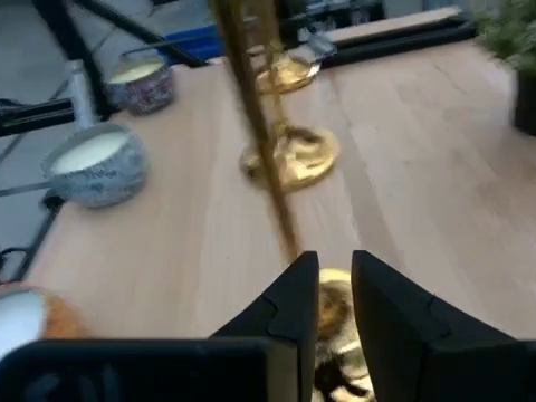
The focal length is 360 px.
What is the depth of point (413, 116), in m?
0.527
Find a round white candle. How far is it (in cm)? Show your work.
Position in the image: (97, 149)
Edge pixels: (54, 170), (126, 134)
Apparent size = sqrt((126 - 54)^2 + (170 - 134)^2) = 80 px
Actual size: about 5.2 cm
Depth = focal length * actual size / apparent size = 360 * 5.2 / 80 = 23.4 cm
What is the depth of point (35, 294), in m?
0.161
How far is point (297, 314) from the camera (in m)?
0.066
